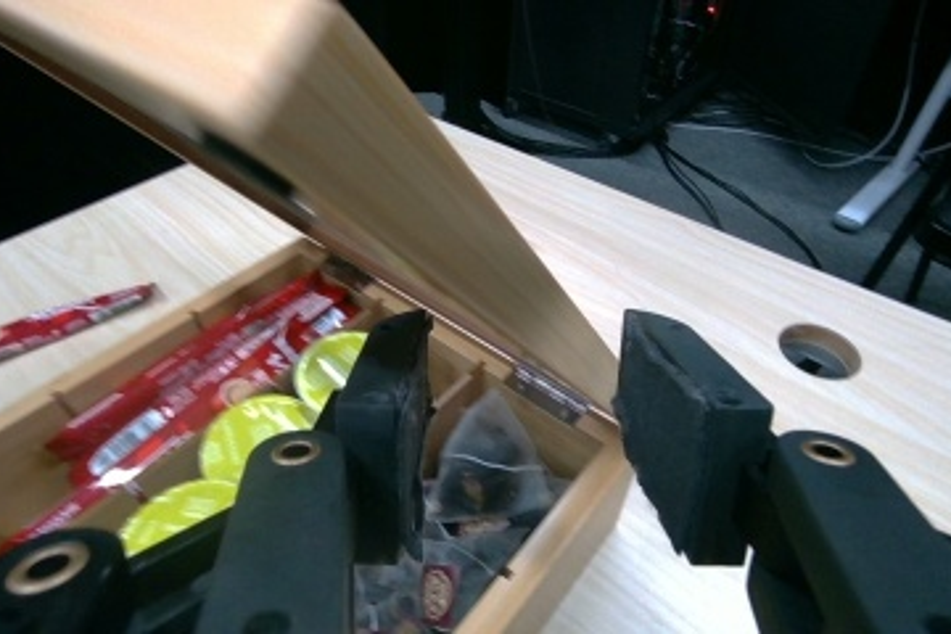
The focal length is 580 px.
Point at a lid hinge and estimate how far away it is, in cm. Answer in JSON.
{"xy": [534, 387], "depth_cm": 26.2}
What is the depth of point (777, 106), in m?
1.75
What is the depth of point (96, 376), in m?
0.27
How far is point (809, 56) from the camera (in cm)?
155.3
